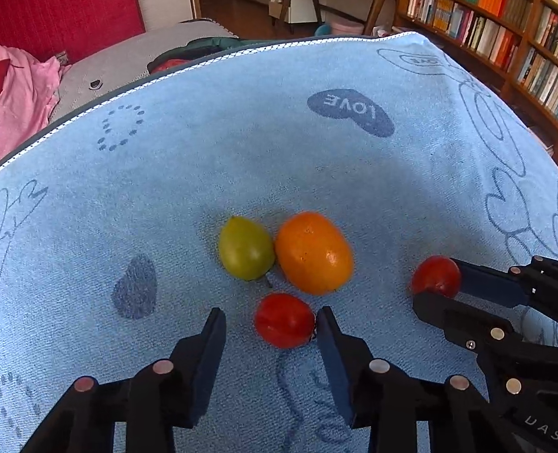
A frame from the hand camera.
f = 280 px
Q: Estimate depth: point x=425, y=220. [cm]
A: 16.5 centimetres
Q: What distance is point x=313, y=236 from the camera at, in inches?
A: 4.7 inches
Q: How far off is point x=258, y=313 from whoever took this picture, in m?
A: 0.117 metres
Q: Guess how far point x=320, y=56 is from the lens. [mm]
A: 284 millimetres
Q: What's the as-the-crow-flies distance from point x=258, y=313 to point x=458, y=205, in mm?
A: 162 millimetres
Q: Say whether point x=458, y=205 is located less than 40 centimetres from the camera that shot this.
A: yes
